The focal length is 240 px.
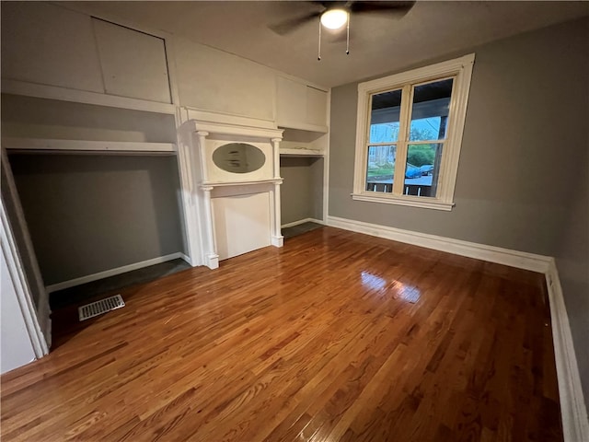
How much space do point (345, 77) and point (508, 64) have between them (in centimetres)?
195

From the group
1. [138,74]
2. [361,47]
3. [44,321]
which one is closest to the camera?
[44,321]

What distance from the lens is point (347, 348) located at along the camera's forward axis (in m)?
1.63

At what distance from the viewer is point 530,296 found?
2207mm

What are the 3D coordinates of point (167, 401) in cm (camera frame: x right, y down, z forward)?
(-68, 98, 127)

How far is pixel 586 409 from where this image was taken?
1045 millimetres

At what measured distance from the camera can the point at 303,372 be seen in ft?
4.74

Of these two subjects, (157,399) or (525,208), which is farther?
(525,208)

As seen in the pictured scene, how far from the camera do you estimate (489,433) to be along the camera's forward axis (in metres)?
1.11

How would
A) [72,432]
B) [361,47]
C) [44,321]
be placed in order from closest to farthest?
[72,432] → [44,321] → [361,47]

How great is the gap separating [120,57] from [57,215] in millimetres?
1621

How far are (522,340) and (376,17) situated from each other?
2846 millimetres

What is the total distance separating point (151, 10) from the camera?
202 centimetres

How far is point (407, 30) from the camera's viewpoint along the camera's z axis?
2.37 m

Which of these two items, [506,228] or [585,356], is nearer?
[585,356]

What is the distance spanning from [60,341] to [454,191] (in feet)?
13.9

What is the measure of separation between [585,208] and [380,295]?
1757mm

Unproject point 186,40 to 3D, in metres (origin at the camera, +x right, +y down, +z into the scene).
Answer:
(-1.14, -1.90, 2.49)

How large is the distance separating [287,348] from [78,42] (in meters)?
2.98

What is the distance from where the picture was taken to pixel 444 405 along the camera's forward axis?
123cm

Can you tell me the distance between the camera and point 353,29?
2.34 metres

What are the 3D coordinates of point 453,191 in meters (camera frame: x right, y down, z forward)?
(2.09, -0.39, 3.12)

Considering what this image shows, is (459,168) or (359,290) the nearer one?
(359,290)
